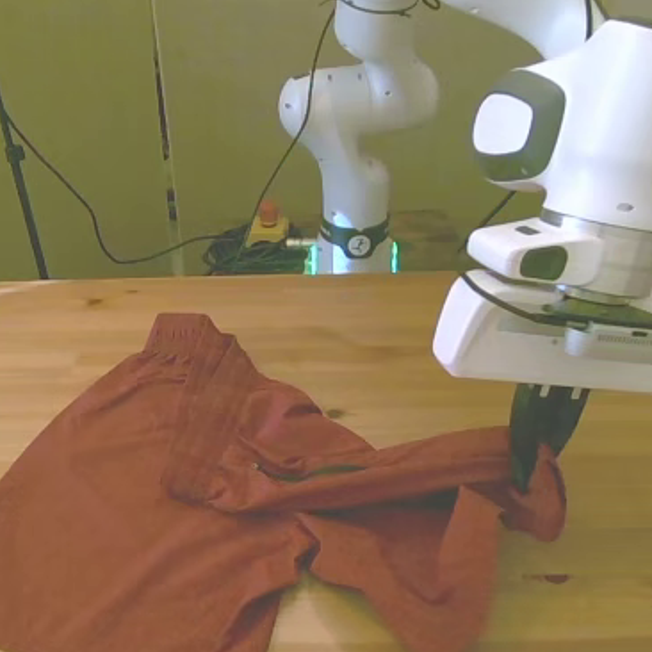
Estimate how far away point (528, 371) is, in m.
0.502
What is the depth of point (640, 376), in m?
0.515
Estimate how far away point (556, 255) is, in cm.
45.7
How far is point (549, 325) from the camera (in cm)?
49.4
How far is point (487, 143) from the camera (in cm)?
53.2
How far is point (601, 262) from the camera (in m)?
0.455
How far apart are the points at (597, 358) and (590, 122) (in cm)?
16.9
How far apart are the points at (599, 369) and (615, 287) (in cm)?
7.6
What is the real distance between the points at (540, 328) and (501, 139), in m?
0.143
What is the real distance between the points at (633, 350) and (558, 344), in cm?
6.0
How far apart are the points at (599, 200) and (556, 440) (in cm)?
18.9
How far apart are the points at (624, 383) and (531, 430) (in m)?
0.075
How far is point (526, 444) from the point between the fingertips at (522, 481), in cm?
4.3
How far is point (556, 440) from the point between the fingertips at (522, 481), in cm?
4.7
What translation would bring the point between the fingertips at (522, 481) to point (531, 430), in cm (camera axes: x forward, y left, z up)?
-2.9, 0.5, 4.6
